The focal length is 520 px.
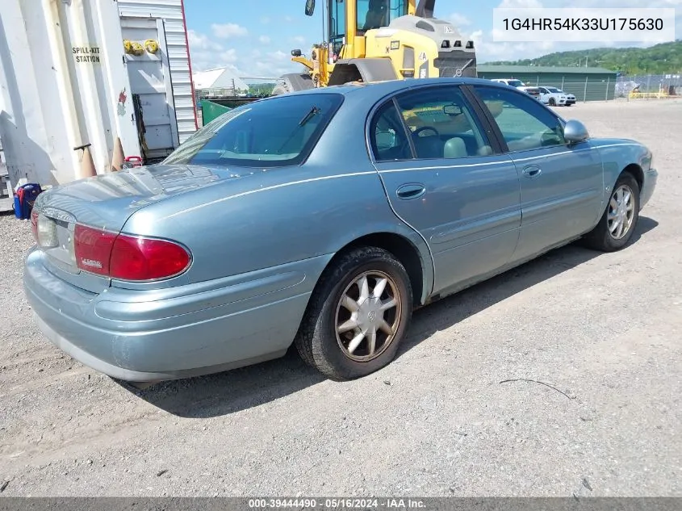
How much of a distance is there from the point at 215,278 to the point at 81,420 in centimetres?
113

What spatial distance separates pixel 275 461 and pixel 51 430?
117cm

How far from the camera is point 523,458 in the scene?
2.23 metres

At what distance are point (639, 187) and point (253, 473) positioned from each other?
181 inches

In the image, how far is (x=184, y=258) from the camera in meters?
2.19

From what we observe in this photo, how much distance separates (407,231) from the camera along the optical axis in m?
2.94

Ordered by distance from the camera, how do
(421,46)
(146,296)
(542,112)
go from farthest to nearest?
1. (421,46)
2. (542,112)
3. (146,296)

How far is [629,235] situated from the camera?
5012mm

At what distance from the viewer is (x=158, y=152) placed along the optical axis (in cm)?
911

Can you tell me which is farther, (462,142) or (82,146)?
(82,146)

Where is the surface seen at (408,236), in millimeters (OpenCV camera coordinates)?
(383, -109, 2951)

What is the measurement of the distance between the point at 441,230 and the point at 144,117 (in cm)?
717

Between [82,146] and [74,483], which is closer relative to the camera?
[74,483]

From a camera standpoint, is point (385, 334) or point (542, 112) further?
point (542, 112)

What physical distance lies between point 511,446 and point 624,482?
445 mm

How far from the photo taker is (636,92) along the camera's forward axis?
54281mm

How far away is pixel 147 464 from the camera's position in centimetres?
231

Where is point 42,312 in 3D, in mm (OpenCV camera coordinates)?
(-1497, 283, 2621)

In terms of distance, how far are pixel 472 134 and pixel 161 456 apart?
8.84 ft

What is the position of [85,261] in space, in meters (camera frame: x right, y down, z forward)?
(-1.15, 0.03, 2.34)

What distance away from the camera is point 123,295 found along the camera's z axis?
2.21 metres

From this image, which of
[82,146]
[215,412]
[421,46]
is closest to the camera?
[215,412]

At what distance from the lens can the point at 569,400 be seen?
2.62 m
